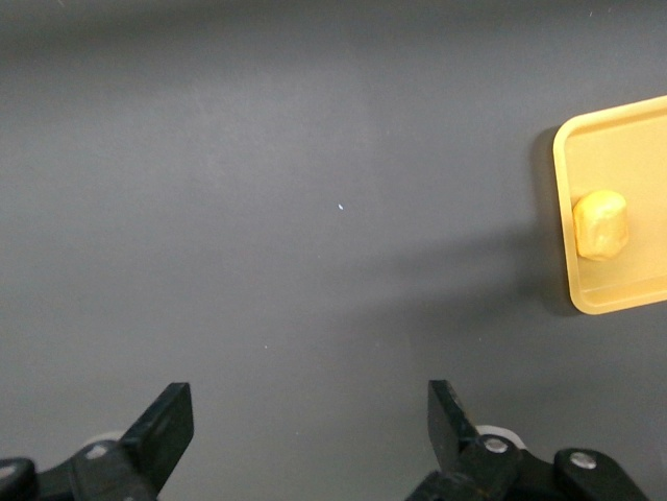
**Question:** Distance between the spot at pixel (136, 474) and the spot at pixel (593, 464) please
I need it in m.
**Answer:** 0.106

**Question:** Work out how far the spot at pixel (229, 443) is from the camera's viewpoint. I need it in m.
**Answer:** 0.603

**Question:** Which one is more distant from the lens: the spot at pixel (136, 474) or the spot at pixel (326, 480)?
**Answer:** spot at pixel (326, 480)

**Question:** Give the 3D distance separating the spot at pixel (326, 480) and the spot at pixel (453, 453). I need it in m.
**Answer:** 0.578

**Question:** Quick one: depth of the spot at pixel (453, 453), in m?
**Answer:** 0.116

